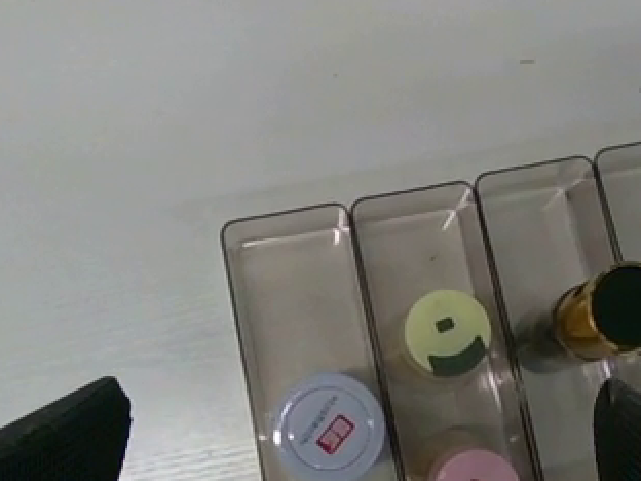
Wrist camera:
**Question:** Could you estimate how far the spot at x=340, y=408 is from the camera? [inches] A rough figure will do.
**Answer:** 17 in.

**Question:** Could you estimate how far the spot at x=354, y=239 is from the camera? [inches] A rough figure will do.
**Answer:** 21 in.

**Question:** Could you estimate how far the spot at x=204, y=218 is from the camera? [inches] A rough figure will do.
**Answer:** 22 in.

**Question:** Could you estimate how far the spot at x=1, y=173 is from the camera? [inches] A rough figure will do.
**Answer:** 22 in.

